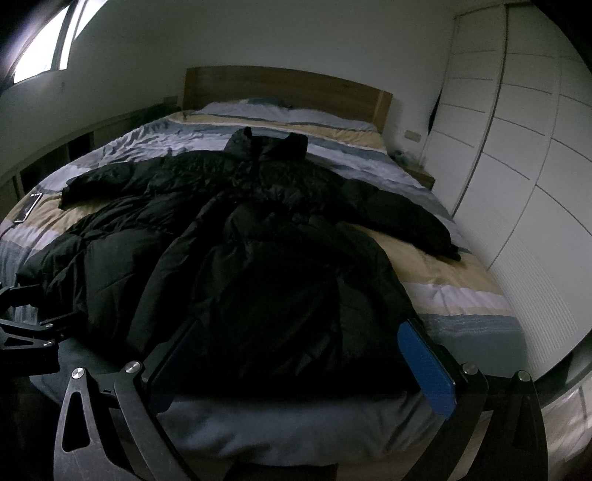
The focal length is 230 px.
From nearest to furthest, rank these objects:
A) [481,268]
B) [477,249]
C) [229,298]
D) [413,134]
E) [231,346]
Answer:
[231,346], [229,298], [481,268], [477,249], [413,134]

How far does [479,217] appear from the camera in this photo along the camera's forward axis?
1151mm

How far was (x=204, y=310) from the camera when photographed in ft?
0.683

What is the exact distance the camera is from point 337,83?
1.535m

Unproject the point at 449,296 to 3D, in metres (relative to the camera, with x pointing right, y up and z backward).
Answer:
(0.299, -0.089, -0.384)

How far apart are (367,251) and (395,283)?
80 mm

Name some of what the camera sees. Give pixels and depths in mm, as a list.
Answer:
- wooden headboard (289,89): 1585 mm
- bed (463,296): 391 mm
- black puffer coat (229,244): 285 mm

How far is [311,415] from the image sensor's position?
19.3 centimetres

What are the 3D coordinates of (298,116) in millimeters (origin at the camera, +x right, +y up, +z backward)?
(-17, 1029, -1519)

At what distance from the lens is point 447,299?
37.5 cm

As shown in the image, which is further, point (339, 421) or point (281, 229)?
point (281, 229)

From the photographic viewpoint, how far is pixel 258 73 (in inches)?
58.83

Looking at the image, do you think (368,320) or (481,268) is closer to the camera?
(368,320)

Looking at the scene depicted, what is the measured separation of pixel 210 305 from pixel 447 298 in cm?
41.5

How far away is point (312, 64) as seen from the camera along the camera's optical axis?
4.799ft

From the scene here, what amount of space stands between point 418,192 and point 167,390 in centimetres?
100.9

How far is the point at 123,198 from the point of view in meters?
0.347

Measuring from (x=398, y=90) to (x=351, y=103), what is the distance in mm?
493
